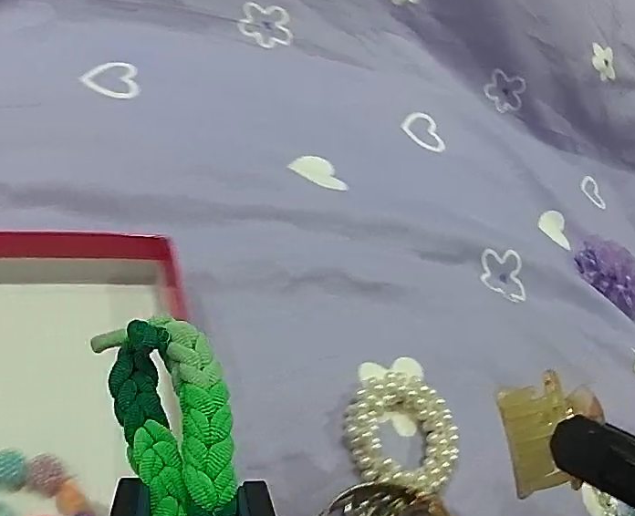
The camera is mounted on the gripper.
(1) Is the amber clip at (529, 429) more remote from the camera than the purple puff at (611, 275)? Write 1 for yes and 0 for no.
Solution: 0
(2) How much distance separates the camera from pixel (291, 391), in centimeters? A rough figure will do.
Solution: 25 centimeters from the camera.
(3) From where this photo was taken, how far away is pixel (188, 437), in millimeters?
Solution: Estimated at 115 millimeters.
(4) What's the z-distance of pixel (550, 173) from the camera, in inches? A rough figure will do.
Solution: Pixel (550, 173) sits about 21 inches away.
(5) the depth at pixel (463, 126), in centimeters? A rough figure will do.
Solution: The camera is 48 centimeters from pixel (463, 126).
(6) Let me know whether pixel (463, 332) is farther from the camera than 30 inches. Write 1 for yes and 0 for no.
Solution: 0
